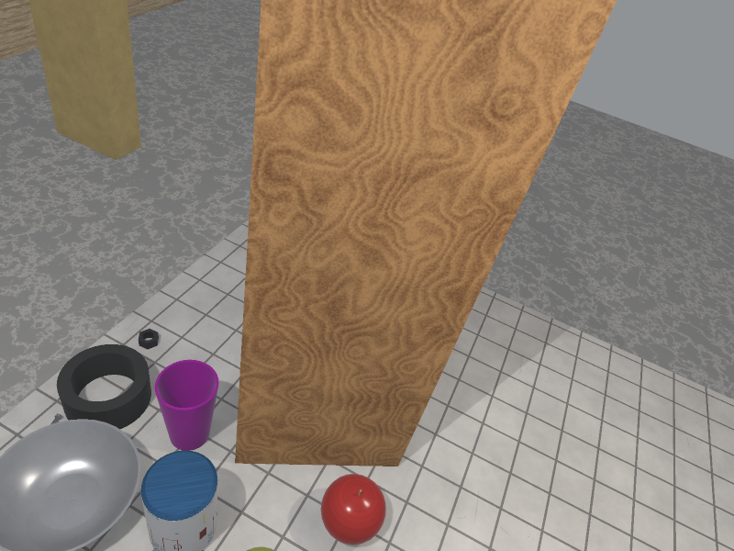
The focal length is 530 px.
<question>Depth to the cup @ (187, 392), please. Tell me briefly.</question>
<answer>It's about 67.8 centimeters away.</answer>
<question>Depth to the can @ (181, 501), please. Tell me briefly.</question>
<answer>It's about 52.3 centimeters away.</answer>
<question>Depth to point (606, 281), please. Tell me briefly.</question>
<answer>It's about 264.0 centimeters away.</answer>
